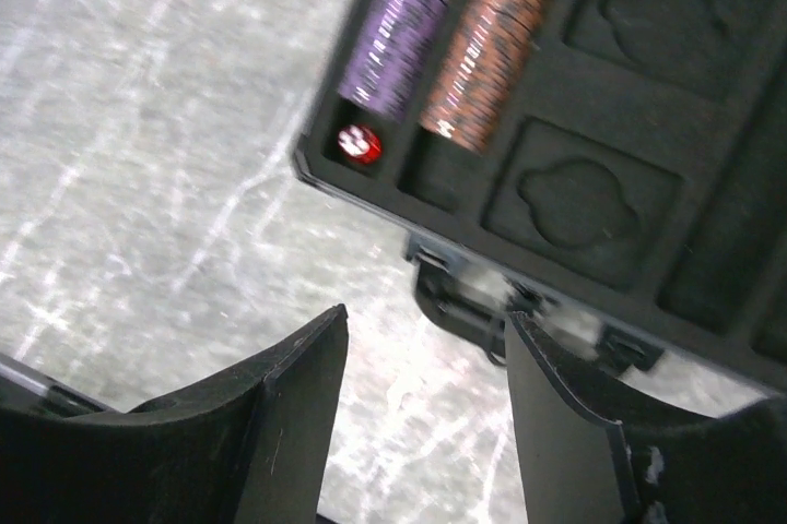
From the hand's current position, the case at 673,197 is to the right.
Along where the gripper points, the separation between its tips and the case at 673,197 is 10.5 cm.
